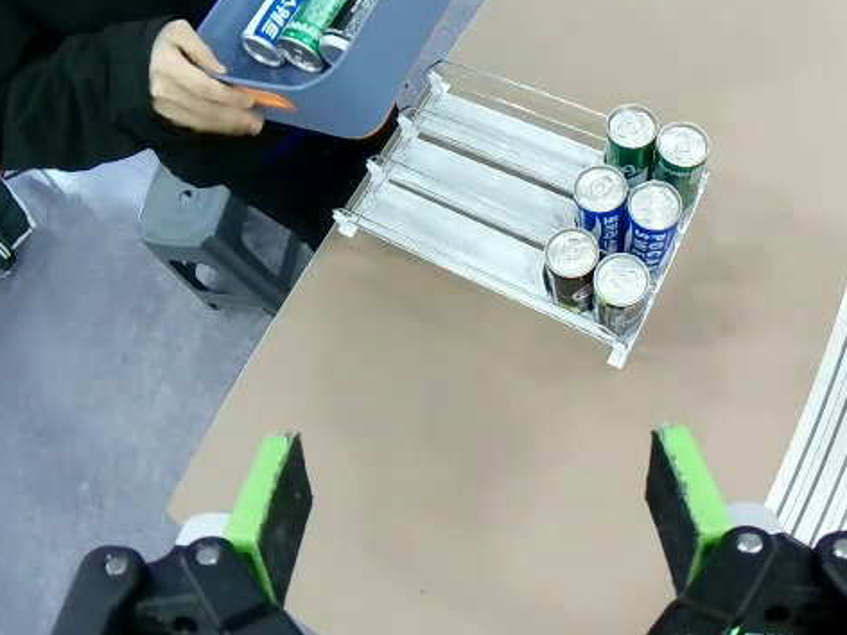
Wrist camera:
How far apart, point to point, are the green can located at (x=300, y=40) and the blue-and-white can located at (x=264, y=31) in cm?
Answer: 4.8 centimeters
Check whether the width of the black can located at (x=571, y=250) is under 9.3 centimeters. Write 1 for yes and 0 for no.
Answer: 1
What's the depth of the blue bin in this frame in cm?
Answer: 54.6 centimeters
